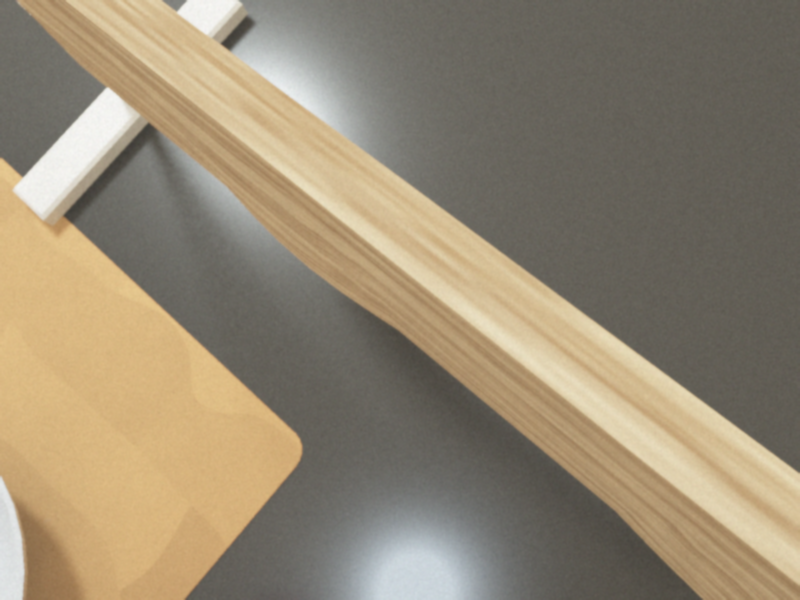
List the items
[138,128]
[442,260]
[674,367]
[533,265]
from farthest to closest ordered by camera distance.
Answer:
[138,128]
[533,265]
[674,367]
[442,260]

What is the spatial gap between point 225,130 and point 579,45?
0.295 metres

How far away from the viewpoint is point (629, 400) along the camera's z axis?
101 mm

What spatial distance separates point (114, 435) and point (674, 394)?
33.3 cm

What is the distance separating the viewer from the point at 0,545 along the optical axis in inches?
14.45

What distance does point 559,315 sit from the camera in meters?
0.108

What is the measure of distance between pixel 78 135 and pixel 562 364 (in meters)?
0.385

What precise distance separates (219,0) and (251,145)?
1.108 ft

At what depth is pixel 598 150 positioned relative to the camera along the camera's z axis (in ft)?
1.199

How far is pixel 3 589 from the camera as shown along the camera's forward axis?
36.1cm

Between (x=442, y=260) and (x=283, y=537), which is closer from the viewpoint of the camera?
(x=442, y=260)

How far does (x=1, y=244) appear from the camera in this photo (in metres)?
0.426

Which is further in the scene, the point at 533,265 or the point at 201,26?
the point at 201,26

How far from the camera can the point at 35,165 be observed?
0.421 m

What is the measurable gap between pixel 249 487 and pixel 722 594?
24.7cm

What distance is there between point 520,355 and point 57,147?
0.386 metres

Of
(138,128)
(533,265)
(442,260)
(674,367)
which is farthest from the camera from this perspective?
(138,128)

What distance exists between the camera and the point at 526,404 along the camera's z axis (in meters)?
0.142

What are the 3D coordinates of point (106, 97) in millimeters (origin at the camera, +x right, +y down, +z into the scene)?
(-162, -112, 424)

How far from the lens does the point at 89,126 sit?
0.421 m

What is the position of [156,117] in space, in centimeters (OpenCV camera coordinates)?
(-6.8, -5.1, 21.5)

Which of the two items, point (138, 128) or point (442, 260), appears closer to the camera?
point (442, 260)

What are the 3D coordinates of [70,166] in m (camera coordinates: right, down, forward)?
(-0.179, -0.072, 0.416)
